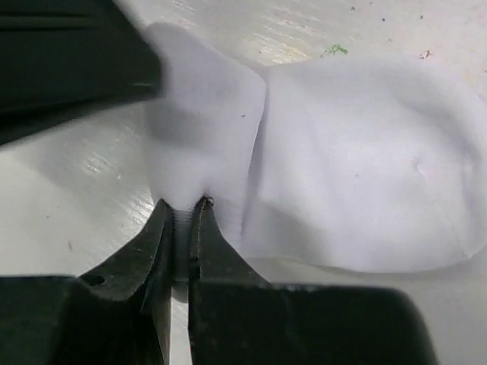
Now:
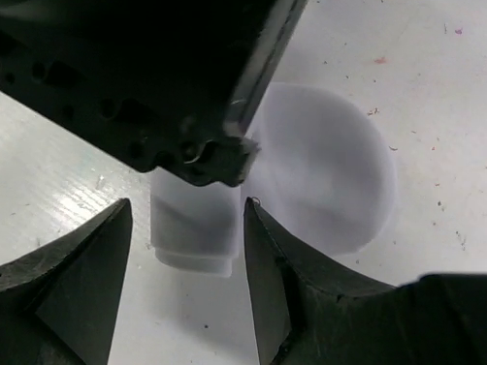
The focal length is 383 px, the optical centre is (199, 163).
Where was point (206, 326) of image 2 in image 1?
hidden
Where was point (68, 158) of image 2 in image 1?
[90, 159]
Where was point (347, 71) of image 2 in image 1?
[383, 12]
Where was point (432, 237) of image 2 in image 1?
out of view
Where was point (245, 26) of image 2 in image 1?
moved
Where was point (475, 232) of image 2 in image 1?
out of view
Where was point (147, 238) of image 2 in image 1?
hidden
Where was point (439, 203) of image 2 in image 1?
out of view
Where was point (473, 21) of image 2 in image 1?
out of view
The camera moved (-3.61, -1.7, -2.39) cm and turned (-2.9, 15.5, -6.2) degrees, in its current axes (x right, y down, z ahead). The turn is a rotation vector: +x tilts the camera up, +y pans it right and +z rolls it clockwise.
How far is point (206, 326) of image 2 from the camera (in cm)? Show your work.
Same point in image 1: hidden, so can't triangulate
Depth by eye: about 18.7 cm
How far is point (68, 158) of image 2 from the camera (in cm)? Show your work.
Same point in image 1: (90, 159)
Lens distortion: small
Without the rotation = (90, 159) rotated by (2.9, -15.5, 6.2) degrees = (-33, 118)
Shift in x = -33 - 68 = -101 px
Pixels from centre = -33 - 199 = -232 px
Depth = (focal length * move right - pixels from centre * move ahead) / shift = (383 * (-3.61) - (-232) * (-2.39)) / (-101) = (-1382.63 - 554.48) / (-101) = -1937.11 / (-101) = 19.2 cm
